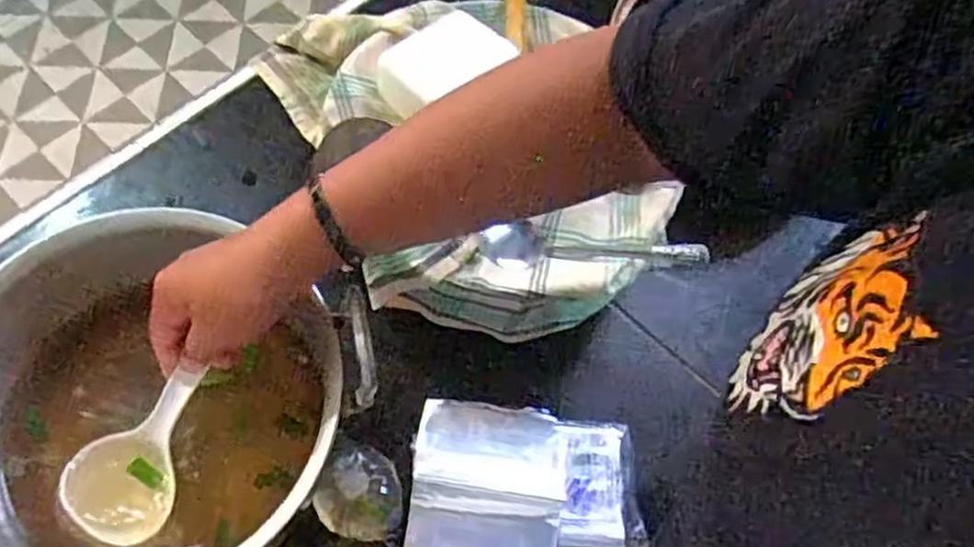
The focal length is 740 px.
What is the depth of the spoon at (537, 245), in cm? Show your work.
Edge pixels: (480, 240), (705, 247)
Real size parallel to the image plane ≈ 17.7 cm
Apparent size = √((705 - 480)² + (247 - 240)²) = 225 px
Distance = focal length · real size / apparent size = 740 · 17.7 / 225 = 58.2 cm
